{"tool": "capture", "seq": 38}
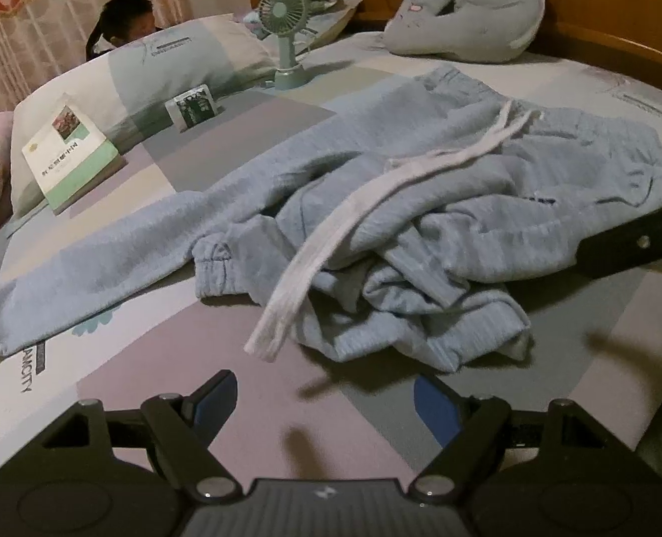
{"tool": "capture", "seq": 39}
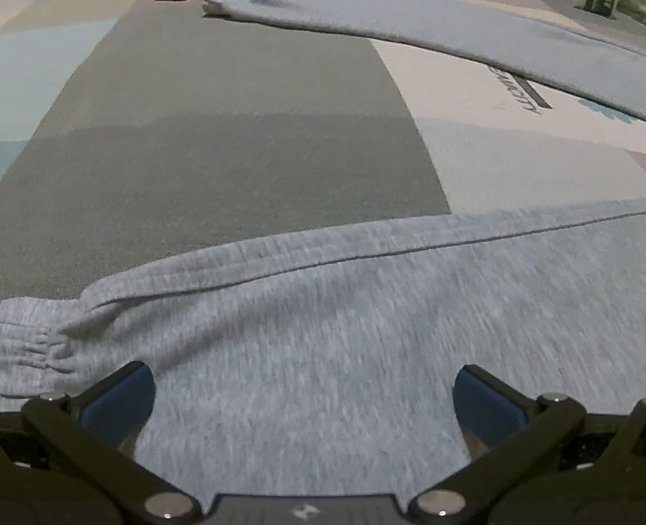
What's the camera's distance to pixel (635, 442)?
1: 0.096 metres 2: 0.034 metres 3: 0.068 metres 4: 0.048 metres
3
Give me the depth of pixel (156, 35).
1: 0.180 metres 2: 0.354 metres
2
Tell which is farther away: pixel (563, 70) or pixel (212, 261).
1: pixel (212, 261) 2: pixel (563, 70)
2
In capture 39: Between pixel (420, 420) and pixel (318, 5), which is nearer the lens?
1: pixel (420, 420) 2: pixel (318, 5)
1
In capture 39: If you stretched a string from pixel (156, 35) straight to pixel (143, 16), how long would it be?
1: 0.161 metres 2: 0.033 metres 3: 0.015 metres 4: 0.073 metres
4
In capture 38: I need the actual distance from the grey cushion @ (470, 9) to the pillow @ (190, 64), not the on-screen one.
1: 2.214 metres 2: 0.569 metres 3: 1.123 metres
2
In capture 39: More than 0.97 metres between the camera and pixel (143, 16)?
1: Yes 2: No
2
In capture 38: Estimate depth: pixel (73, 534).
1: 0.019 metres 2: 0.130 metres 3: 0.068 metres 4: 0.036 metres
4
